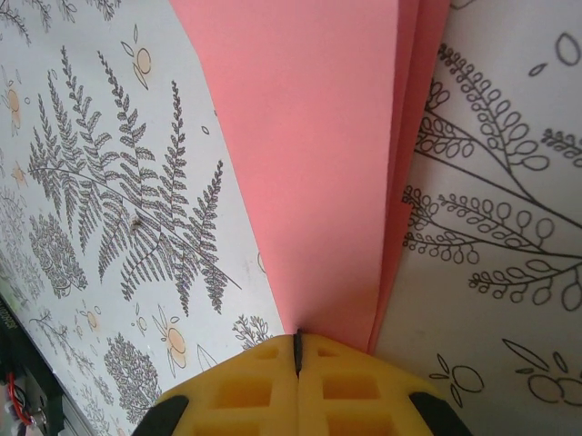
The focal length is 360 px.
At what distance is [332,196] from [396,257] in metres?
0.02

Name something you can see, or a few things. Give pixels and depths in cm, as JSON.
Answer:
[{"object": "paper plane", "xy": [309, 163], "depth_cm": 7.5}]

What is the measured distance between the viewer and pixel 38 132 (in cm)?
17.4

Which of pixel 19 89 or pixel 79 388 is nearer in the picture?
pixel 19 89

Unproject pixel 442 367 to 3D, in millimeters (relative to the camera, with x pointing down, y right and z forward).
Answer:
(31, 31, 72)

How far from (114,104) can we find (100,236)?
6.3 centimetres

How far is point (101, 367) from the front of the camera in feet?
0.65

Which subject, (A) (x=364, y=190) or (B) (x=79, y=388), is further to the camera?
(B) (x=79, y=388)

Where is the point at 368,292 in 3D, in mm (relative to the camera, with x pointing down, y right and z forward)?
(16, 16, 75)

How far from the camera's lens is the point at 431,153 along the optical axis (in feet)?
0.21

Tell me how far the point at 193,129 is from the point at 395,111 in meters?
0.06

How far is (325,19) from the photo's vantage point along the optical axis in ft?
0.21

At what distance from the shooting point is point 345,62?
64 millimetres

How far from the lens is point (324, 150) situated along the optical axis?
0.07 metres

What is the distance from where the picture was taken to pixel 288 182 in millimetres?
80

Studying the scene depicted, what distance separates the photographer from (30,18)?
14.9cm

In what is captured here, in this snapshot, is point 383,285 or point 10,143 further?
point 10,143

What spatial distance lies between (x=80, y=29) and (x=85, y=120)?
0.03 m
